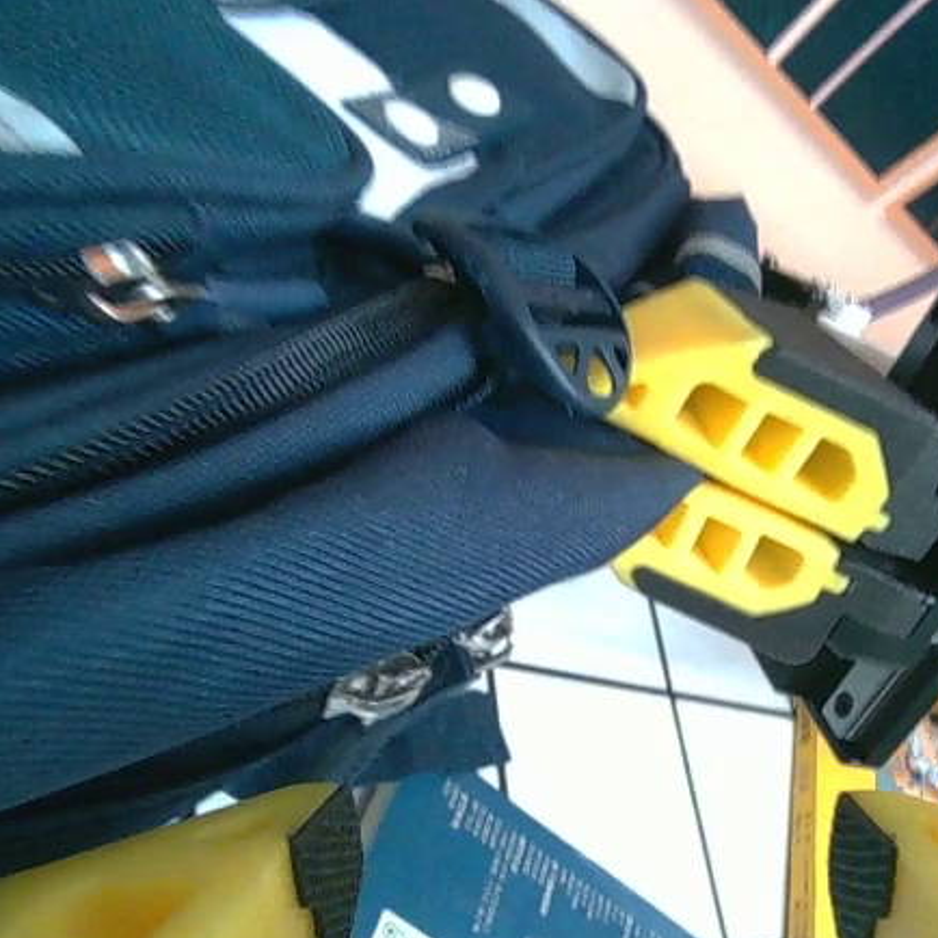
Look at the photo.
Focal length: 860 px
Query: Side offset from my fingertips to the blue book seen at (x=524, y=928)? In centimetres, please. No need to be exact.
Result: Left: 2 centimeters
Query: To get my fingers lined up with the navy fabric seen at (x=223, y=435), which way and how far do I move sideways?
Options: left: 4 centimeters | right: 4 centimeters
Result: left: 4 centimeters
Query: If the end effector travels 3.7 centimeters straight along where it's pointed, does it stop short of the navy fabric seen at (x=223, y=435)?
Options: No | Yes
Result: No
Query: Self-check: in my camera frame, up or down to aim at the blue book seen at (x=524, y=928)?
Options: up | down
Result: down
